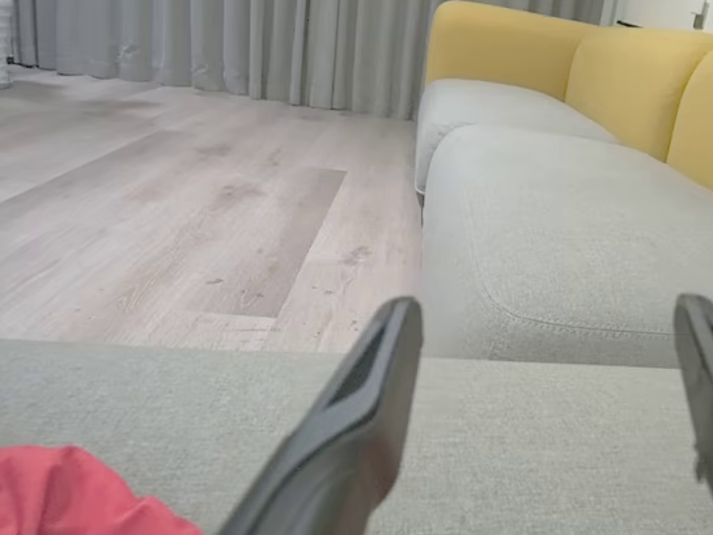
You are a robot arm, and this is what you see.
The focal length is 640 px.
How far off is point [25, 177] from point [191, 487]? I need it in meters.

1.89 m

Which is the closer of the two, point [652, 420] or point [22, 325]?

point [652, 420]

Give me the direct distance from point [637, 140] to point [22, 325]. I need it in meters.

1.45 m

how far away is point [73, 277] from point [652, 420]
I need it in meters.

1.26 m

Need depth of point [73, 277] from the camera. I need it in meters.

1.40 m

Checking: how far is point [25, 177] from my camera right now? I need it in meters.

1.99 m

